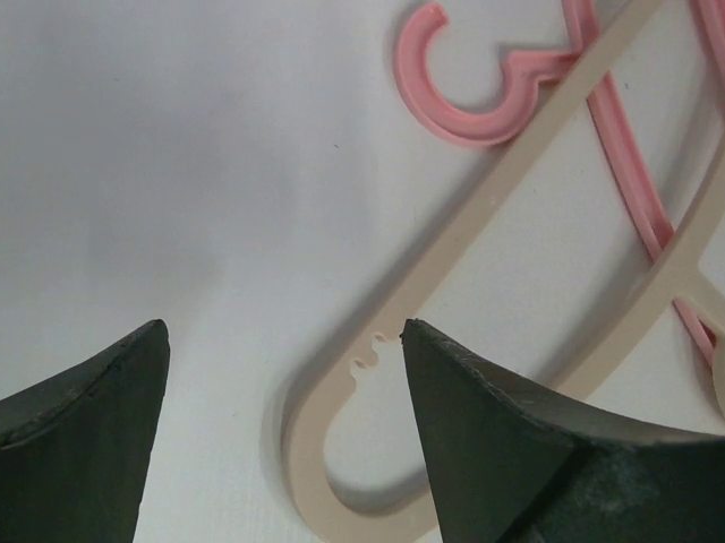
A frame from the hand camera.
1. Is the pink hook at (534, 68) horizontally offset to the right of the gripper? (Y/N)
Y.
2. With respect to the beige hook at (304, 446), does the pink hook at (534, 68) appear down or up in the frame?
Up.
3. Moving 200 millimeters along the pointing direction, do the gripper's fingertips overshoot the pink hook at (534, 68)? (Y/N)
Y.
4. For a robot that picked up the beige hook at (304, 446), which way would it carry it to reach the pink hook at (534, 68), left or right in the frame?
Right.
